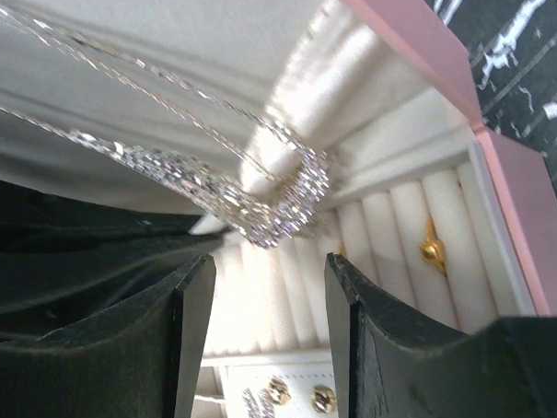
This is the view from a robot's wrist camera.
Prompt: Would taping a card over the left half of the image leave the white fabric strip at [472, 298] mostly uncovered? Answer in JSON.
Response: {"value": "yes"}

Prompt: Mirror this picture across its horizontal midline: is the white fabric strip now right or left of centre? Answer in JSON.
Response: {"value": "right"}

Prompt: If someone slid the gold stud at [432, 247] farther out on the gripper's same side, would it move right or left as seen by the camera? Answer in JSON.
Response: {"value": "right"}

